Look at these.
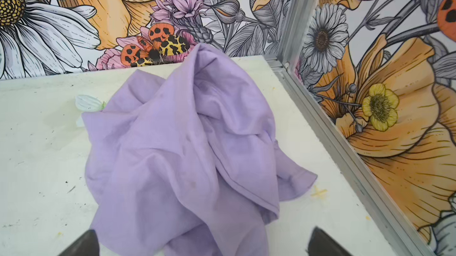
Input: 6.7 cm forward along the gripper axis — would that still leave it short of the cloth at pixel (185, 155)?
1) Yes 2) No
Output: 1)
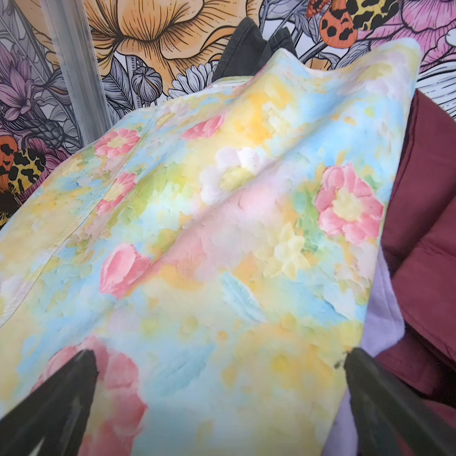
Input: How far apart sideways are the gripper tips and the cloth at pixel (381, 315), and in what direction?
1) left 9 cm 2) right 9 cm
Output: 2)
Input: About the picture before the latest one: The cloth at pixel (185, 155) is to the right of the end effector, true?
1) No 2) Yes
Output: 1)
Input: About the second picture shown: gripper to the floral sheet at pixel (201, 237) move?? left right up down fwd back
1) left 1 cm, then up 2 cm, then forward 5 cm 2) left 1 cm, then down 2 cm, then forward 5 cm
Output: 1)
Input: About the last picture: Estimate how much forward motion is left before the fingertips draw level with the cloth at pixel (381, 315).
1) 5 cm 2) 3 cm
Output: 1)
